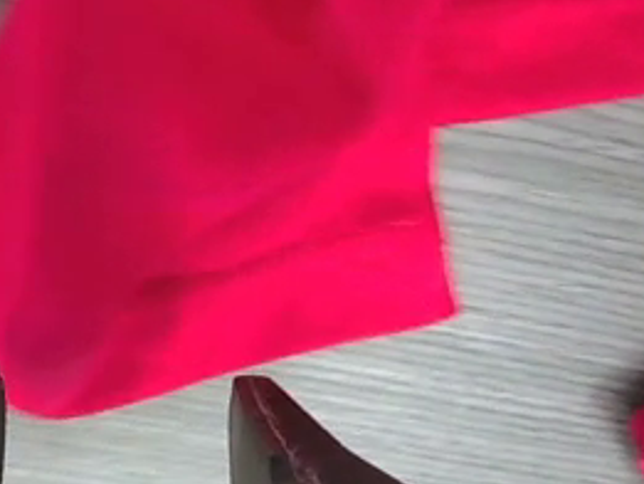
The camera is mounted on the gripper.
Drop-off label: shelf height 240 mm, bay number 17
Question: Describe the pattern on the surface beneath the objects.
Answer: Fine, streaky grey lines like wood grain

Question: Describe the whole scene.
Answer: A bright pinkish-red piece of fabric lies on a pale grey, streaked surface, filling much of the upper left and reaching the right edge. A dark, pointed gripper part pokes in at the bottom, and a small dark and red shape is cut off at the right edge. The picture is somewhat blurry.

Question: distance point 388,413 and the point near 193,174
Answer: The vector from point 388,413 to the point near 193,174 has a length of 6.8 cm.

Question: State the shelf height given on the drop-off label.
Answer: 240 mm

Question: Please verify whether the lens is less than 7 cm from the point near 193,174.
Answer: nope

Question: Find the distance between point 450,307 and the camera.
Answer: Looking through the camera, point 450,307 is about 19.0 cm away.

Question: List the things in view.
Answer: A pinkish-red cloth, a grey streaked surface, a dark gripper tip and a partly visible dark and red shape at the right edge.

